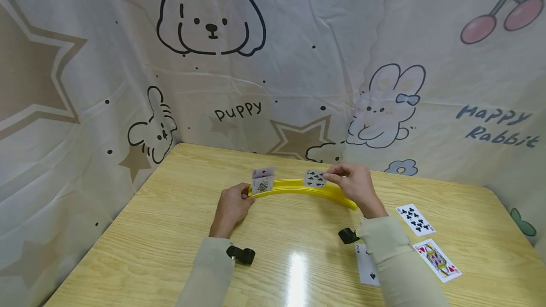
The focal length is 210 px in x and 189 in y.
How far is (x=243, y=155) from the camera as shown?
681 mm

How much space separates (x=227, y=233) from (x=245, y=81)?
0.391 meters

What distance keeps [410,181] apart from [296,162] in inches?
13.60

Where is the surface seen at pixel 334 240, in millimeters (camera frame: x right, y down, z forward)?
(142, 223, 488)

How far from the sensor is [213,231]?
42.4 centimetres

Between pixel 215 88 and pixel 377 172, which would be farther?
pixel 377 172

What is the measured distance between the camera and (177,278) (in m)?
0.415

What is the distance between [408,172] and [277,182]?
0.410 metres

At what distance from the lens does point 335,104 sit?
519 millimetres

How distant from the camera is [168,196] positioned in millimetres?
553

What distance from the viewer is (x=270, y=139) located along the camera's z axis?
63.2 centimetres

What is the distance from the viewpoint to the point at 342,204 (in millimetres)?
555

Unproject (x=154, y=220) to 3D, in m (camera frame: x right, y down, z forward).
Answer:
(-0.283, 0.175, 0.500)

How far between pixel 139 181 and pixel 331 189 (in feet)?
1.682

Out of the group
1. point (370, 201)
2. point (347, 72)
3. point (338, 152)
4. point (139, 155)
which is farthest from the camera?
point (338, 152)

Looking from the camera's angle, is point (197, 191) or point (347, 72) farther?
point (197, 191)

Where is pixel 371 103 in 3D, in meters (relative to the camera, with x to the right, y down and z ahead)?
(0.241, -0.138, 0.515)

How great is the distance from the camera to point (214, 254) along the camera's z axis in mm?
378

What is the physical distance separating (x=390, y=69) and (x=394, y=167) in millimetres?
337

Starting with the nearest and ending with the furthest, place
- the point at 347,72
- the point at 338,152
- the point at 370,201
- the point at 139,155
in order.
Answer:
the point at 370,201 → the point at 347,72 → the point at 139,155 → the point at 338,152

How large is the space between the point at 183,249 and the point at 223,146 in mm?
352

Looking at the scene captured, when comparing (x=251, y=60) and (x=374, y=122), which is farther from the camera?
(x=374, y=122)

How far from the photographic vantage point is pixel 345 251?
47.1cm
